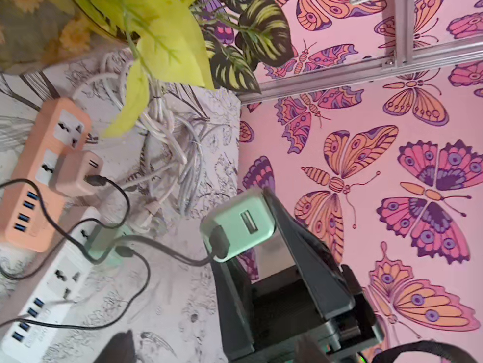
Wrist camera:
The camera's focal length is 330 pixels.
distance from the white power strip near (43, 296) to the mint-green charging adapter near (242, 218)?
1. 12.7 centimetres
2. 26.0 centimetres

2

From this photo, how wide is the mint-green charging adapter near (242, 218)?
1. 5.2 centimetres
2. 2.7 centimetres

2

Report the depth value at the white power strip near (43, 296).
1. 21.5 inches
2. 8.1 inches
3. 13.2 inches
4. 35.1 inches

3

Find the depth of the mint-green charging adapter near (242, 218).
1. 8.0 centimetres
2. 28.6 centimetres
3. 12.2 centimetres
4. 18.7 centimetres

4

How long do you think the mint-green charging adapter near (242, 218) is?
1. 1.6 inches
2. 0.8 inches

1

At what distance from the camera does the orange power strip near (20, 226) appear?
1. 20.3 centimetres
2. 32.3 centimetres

2

